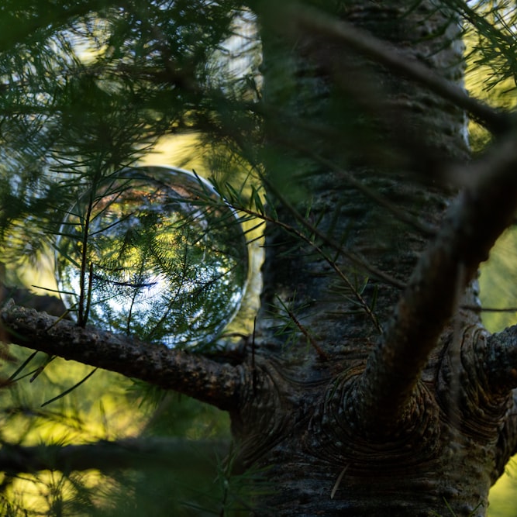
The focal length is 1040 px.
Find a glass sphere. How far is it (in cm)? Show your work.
Position in the image: (153, 256)
Endpoints: (61, 230), (246, 283)
Span in the image = √((246 − 61)² + (283 − 230)²) = 192 px
True span ≈ 8.1 cm
Depth = focal length × true span / span in the image = 1040 × 8.1 / 192 = 43.9 cm
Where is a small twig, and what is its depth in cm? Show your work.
Position in the image: (303, 330)
Endpoints: (276, 294), (327, 360)
Span in the image = √((327 − 276)² + (360 − 294)²) = 83 px
True span ≈ 3.5 cm
Depth = focal length × true span / span in the image = 1040 × 3.5 / 83 = 43.9 cm
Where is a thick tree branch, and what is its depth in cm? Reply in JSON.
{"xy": [75, 457], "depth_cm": 59.6}
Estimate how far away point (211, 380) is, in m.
0.456
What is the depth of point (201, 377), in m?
0.452
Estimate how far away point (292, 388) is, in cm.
45.7
